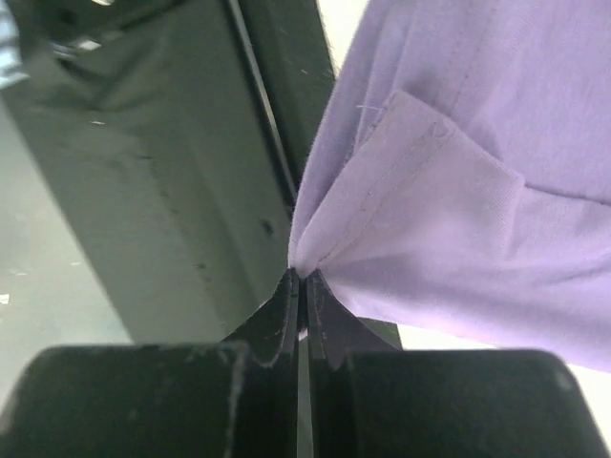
Judging by eye, the dark frame bar at (x=153, y=190) is 19.1cm from the camera.
Along the camera's viewing axis, point (x=36, y=166) is 19.5cm out.
From where the picture was taken, point (x=98, y=42) is about 16.5cm away.
